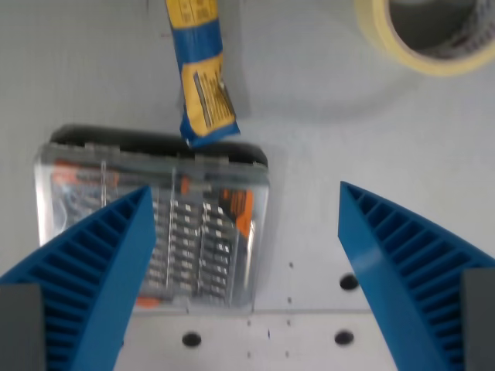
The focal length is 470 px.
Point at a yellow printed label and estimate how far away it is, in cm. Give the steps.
Pixel: (186, 13)
Edge pixels: (168, 14), (217, 14)
Apparent size = 217 - 168 = 49 px
Real size ~ 3.0 cm
Depth = focal length * real size / apparent size = 470 * 3.0 / 49 = 28.8 cm
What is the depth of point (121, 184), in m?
0.347
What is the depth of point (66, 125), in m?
0.349
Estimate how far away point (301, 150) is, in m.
0.360
